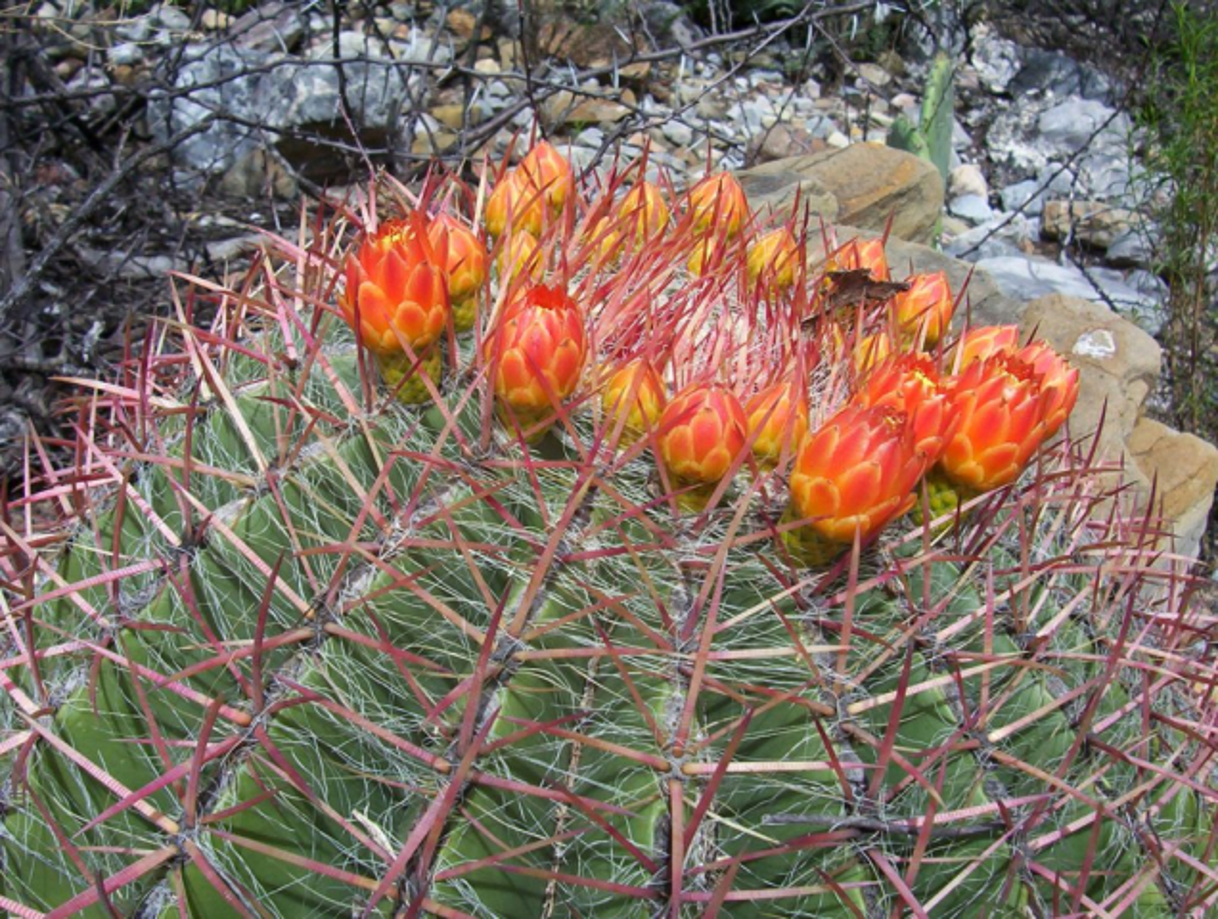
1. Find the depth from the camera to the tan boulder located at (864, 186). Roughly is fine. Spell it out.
One hundred sixty-three centimetres.
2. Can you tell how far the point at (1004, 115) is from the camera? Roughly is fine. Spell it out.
Two hundred fifty-nine centimetres.
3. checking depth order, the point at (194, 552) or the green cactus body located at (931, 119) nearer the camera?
The point at (194, 552).
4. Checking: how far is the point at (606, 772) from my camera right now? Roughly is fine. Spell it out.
Ninety-three centimetres.
